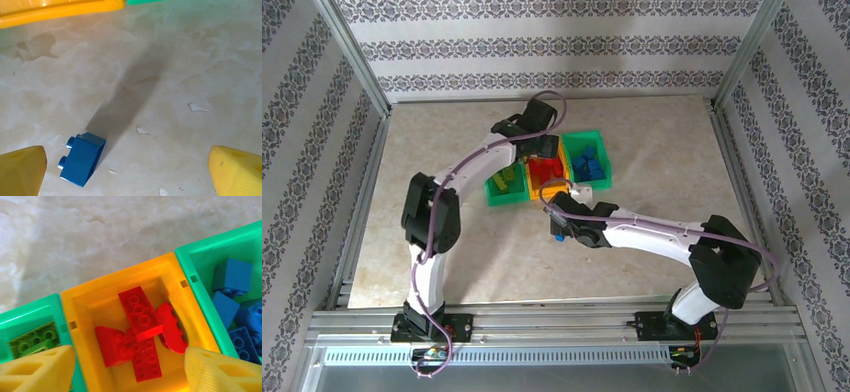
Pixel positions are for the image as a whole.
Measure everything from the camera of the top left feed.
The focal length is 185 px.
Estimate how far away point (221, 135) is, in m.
0.160
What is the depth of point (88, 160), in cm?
13.3
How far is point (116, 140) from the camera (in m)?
0.165
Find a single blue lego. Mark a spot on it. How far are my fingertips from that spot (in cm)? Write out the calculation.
Where the fingertips would meet: pixel (127, 155), depth ≈ 9.3 cm
Single blue lego: pixel (82, 158), depth ≈ 13.4 cm
Forward = object depth − fingertip depth = 13.4 − 9.3 = 4.1 cm
Right of the fingertips ≈ -3.3 cm
Down from the fingertips ≈ 1.8 cm
Straight-line distance = √(forward² + right² + down²) = √(4.1² + (-3.3)² + 1.8²) = 5.6 cm
